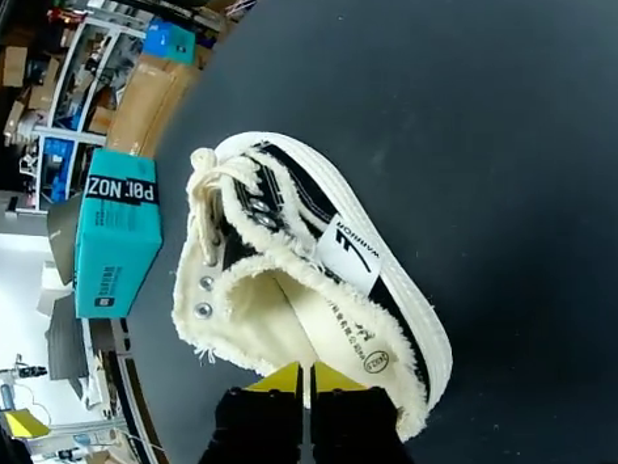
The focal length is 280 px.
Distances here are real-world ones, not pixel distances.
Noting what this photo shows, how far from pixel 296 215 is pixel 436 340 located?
10.1cm

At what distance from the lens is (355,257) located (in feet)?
0.434

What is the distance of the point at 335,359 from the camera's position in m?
0.146

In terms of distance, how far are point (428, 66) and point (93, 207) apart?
0.475 m

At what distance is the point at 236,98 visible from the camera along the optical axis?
0.325 metres

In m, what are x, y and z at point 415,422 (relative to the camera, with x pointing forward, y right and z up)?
(0.102, 0.053, -0.091)

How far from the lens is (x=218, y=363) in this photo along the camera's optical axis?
0.929 feet

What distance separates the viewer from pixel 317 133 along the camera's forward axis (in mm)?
227

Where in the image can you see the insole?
[338,316]

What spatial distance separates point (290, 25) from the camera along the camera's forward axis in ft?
0.917

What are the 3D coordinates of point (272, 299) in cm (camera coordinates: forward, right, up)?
(15.9, -2.1, -4.0)

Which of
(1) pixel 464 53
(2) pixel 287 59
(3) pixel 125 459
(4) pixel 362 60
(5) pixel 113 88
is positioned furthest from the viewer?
(5) pixel 113 88

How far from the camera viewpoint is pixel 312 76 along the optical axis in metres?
0.241

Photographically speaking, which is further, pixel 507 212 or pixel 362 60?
pixel 362 60

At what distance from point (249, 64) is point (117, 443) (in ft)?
4.853

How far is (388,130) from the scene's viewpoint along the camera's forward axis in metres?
0.185

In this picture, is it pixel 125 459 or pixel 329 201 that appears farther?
pixel 125 459

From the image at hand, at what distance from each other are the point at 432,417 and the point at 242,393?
0.137m
